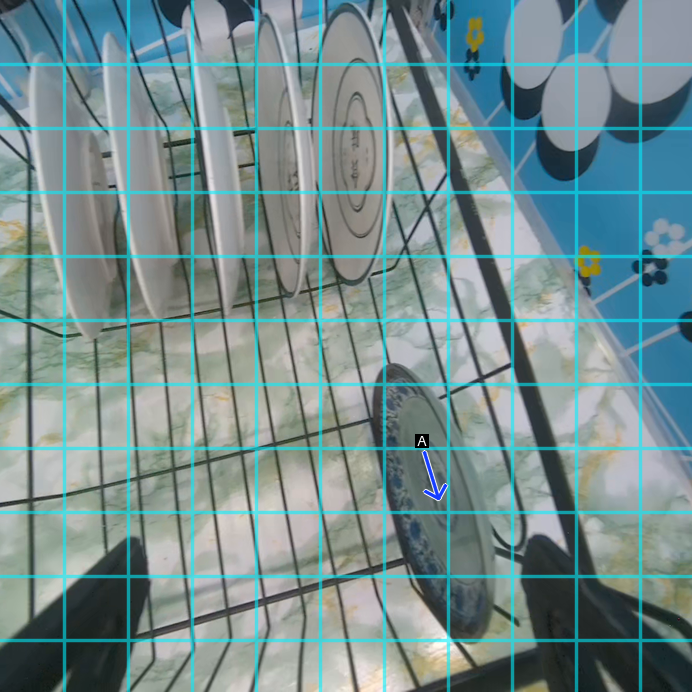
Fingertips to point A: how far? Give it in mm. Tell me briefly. 157 mm in a straight line.
